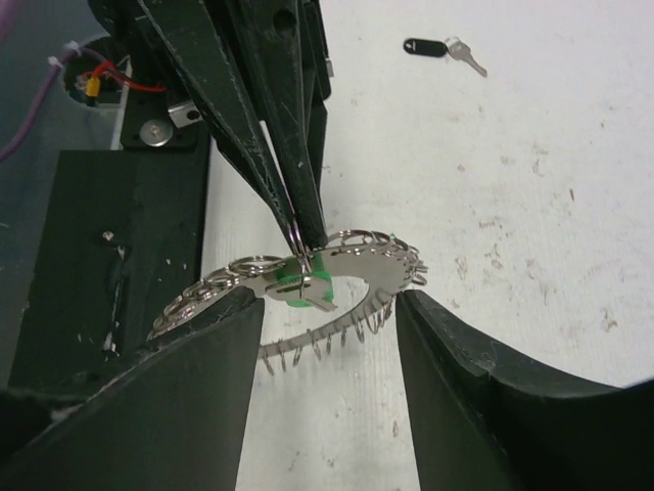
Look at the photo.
From the look of it, the spot at pixel [554, 310] is 0.378 m from the camera.
Of the spot at pixel [190, 411] and the spot at pixel [151, 244], the one nearer the lens is the spot at pixel [190, 411].
Depth-wise, of the spot at pixel [281, 184] and the spot at pixel [613, 168], the nearer is the spot at pixel [281, 184].
From the viewpoint of this photo, the spot at pixel [266, 393] is 0.344 m away.
The estimated distance from the spot at pixel [266, 393] to the spot at pixel [554, 310] is 0.252 m.
The camera sees the spot at pixel [162, 210] at a depth of 0.396 m.
As the crow flies, the spot at pixel [162, 210] to the spot at pixel [151, 244] is 0.034 m.
